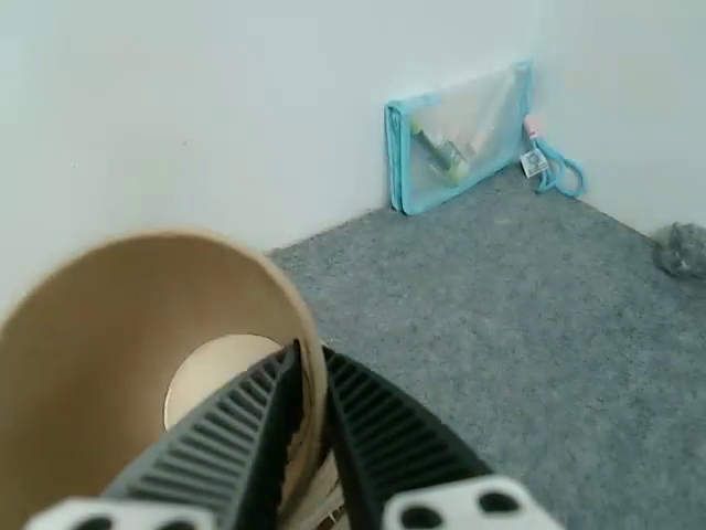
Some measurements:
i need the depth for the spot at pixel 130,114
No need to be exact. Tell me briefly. Somewhere near 35 cm.
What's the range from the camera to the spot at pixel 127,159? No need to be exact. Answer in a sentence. The spot at pixel 127,159 sits about 36 cm away.
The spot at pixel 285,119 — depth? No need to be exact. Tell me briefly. Maybe 42 cm.
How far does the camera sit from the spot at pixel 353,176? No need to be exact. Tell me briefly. 51 cm or so.
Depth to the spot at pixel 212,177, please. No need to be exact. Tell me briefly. Depth: 41 cm.
